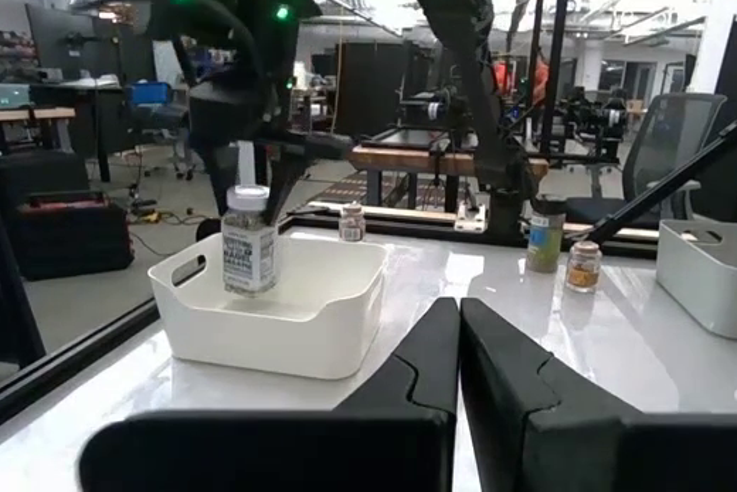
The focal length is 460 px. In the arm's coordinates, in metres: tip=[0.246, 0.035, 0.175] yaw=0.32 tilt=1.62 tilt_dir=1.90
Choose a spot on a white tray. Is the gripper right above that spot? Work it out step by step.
White tray: pixel (298, 331)
Going straight down, the gripper lands: below the image
Gap right in the image ≈ -0.105 m
Gap up in the image ≈ 0.228 m
Image right, in the arm's axes = (cos(yaw), sin(yaw)) = (cos(0.32), sin(0.32)) = (0.949, 0.315)
Image up, in the arm's axes = (-sin(yaw), cos(yaw)) = (-0.315, 0.949)
Move = gap right * image right + gap up * image up = -0.105 * (0.949, 0.315) + 0.228 * (-0.315, 0.949) = (-0.171, 0.183) m
Goal = tip + move = (0.246, 0.035) + (-0.171, 0.183) = (0.075, 0.218) m
Length of the move = sqrt((-0.171)^2 + 0.183^2) = 0.250 m
Lined up (within 0.02 m)? 0.250 >= 0.02, so no
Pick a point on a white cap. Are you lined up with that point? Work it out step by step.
White cap: pixel (248, 196)
Going straight down, the gripper lands: below the image
Gap right in the image ≈ -0.167 m
Gap up in the image ≈ 0.310 m
Image right, in the arm's axes = (cos(yaw), sin(yaw)) = (cos(0.32), sin(0.32)) = (0.949, 0.315)
Image up, in the arm's axes = (-sin(yaw), cos(yaw)) = (-0.315, 0.949)
Move = gap right * image right + gap up * image up = -0.167 * (0.949, 0.315) + 0.310 * (-0.315, 0.949) = (-0.256, 0.242) m
Goal = tip + move = (0.246, 0.035) + (-0.256, 0.242) = (-0.010, 0.277) m
Length of the move = sqrt((-0.256)^2 + 0.242^2) = 0.352 m
Lined up (within 0.02 m)? 0.352 >= 0.02, so no
